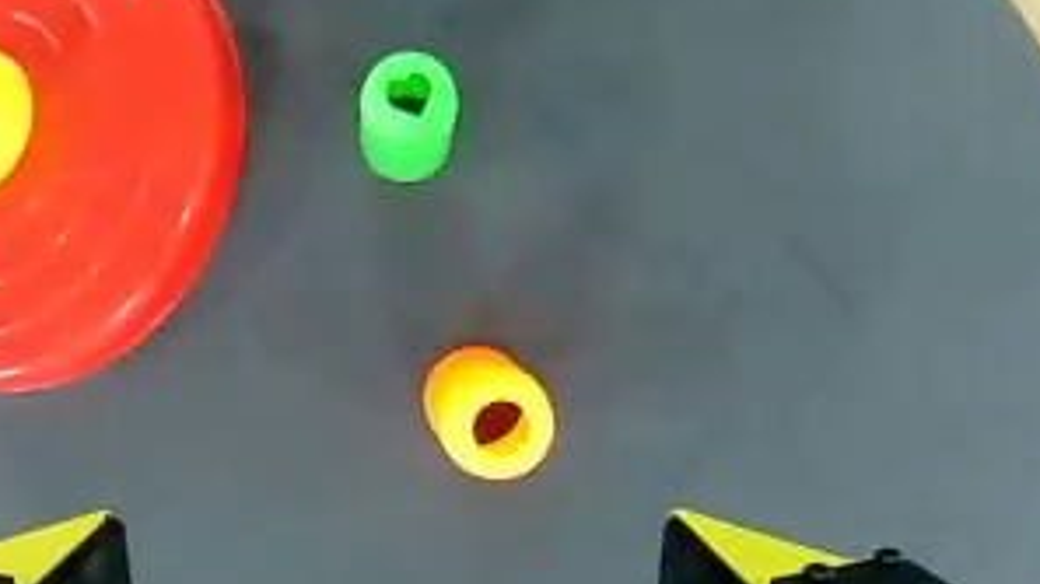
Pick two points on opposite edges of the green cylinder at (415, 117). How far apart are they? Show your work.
True size ≈ 2.4 cm
Edges: (358, 117), (456, 117)
Size in the image = 456 − 358 = 98 px
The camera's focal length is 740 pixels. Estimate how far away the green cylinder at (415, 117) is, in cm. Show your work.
Depth = focal length × true size / size in the image = 740 × 2.4 / 98 = 18.1 cm
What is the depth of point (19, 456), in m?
0.223
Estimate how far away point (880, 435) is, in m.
0.234
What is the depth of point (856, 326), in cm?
23.5
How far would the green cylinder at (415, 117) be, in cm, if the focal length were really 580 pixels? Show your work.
Depth = focal length × true size / size in the image = 580 × 2.4 / 98 = 14.2 cm
